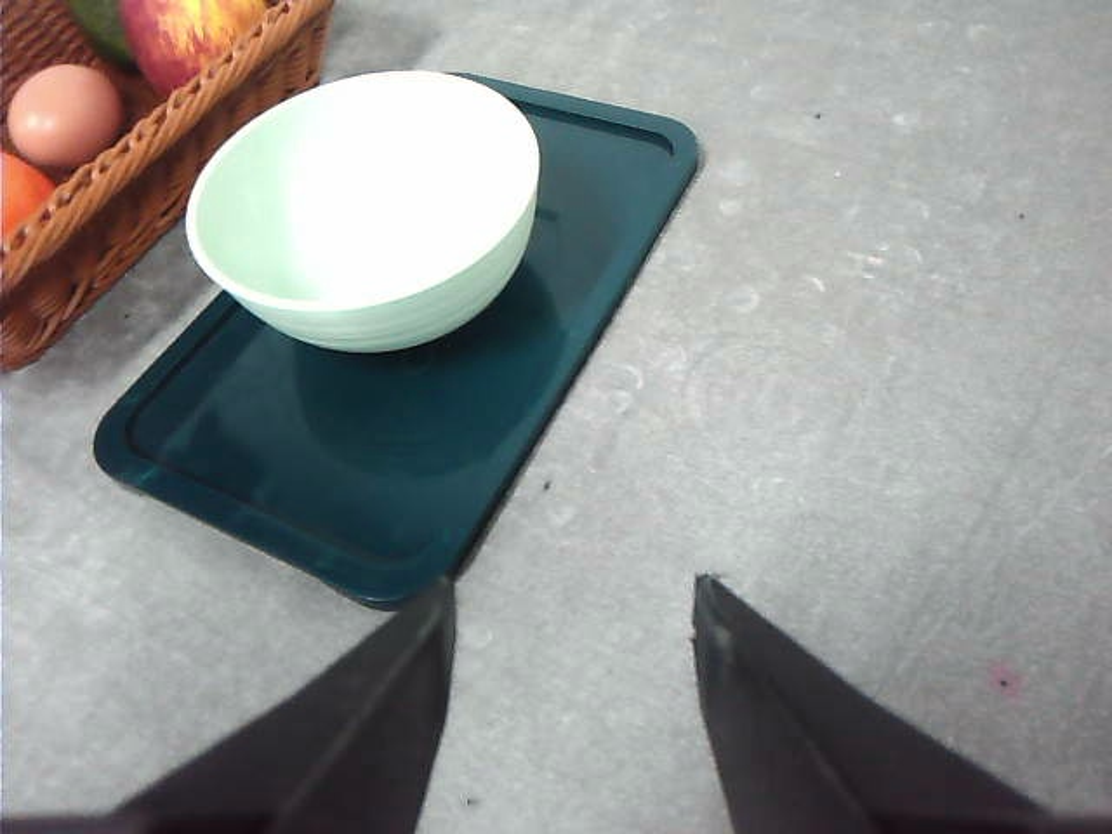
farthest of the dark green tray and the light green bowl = The light green bowl
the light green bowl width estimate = 129 millimetres
